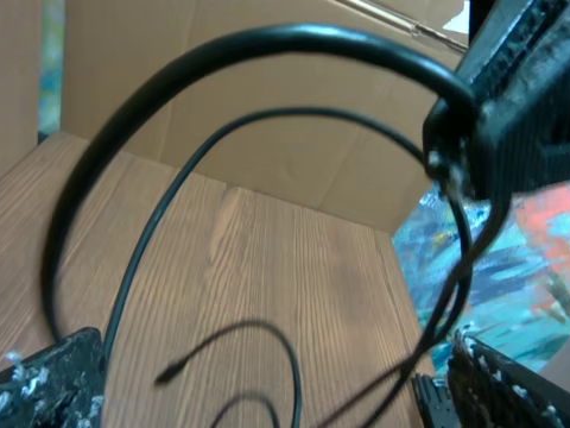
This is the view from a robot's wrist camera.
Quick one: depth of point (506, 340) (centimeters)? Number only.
126.9
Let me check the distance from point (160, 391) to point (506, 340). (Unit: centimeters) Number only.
120.2
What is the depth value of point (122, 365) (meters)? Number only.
0.488
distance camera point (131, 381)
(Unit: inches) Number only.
18.8
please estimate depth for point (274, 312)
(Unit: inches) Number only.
25.5
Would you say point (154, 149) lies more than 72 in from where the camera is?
no
